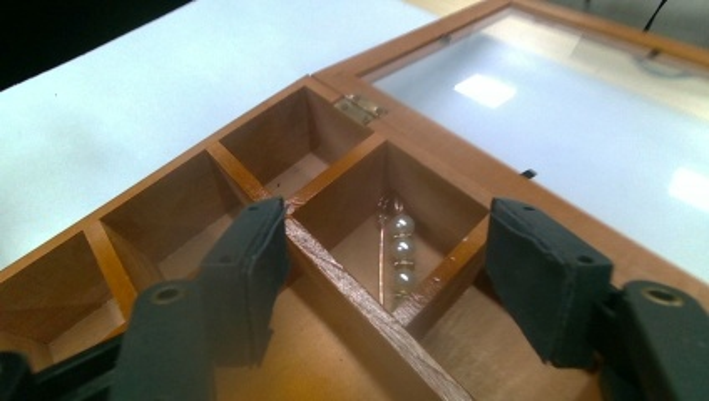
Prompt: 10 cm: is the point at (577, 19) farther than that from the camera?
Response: Yes.

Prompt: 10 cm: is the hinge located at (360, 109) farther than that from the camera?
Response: Yes.

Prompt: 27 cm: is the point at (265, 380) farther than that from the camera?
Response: No.

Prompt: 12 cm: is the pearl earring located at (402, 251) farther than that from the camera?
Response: Yes.

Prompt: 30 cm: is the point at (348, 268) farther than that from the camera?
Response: No.

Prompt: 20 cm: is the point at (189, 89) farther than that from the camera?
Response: Yes.

